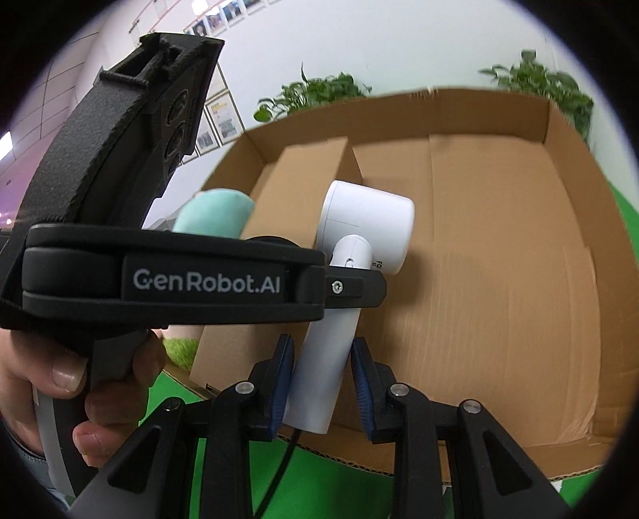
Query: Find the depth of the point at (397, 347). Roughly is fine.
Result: 0.16 meters.
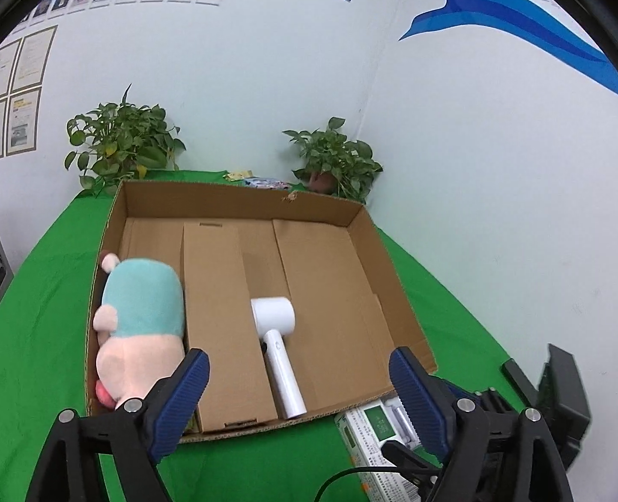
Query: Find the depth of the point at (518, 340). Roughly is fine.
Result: 0.54 meters.
